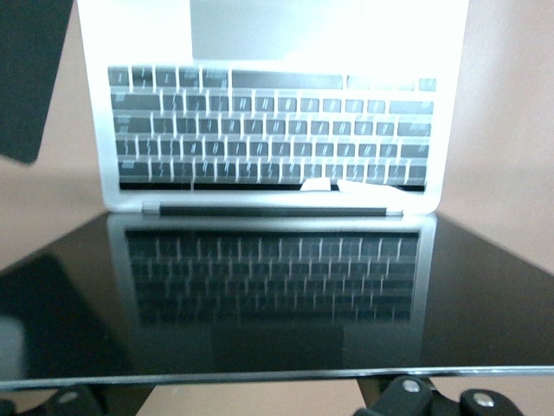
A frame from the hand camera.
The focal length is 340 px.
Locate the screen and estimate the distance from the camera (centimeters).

<277, 295>, 17 cm

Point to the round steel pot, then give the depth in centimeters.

The camera can't see the round steel pot from here.

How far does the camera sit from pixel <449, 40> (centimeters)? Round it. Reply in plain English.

27 cm or so.

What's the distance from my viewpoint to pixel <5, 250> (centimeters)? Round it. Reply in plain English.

31 cm or so.

